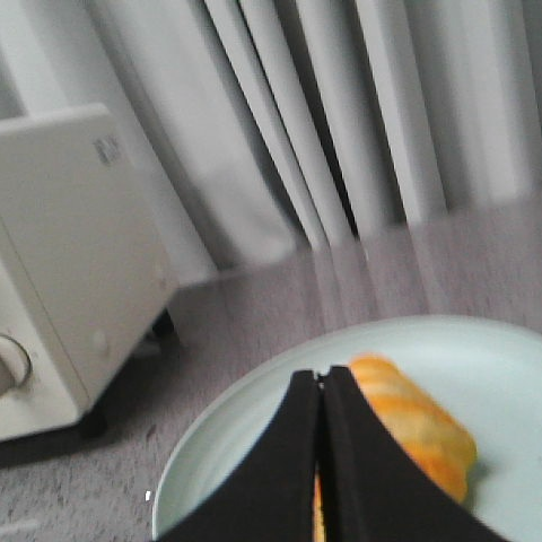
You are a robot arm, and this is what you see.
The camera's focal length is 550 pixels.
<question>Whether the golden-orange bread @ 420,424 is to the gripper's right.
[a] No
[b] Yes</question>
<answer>b</answer>
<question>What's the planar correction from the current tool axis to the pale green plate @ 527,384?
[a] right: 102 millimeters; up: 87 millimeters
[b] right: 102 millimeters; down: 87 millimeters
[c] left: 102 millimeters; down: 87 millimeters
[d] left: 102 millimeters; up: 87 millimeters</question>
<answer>b</answer>
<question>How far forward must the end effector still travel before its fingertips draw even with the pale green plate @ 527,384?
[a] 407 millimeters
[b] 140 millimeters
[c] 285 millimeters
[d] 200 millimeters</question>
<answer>b</answer>
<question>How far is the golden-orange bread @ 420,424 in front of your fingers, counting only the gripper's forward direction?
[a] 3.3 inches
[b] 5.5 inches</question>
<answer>a</answer>
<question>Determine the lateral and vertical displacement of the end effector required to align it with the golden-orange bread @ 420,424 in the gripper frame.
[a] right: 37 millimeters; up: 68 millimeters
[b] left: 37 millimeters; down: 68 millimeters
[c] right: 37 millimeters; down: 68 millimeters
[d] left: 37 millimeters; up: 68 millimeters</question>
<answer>c</answer>
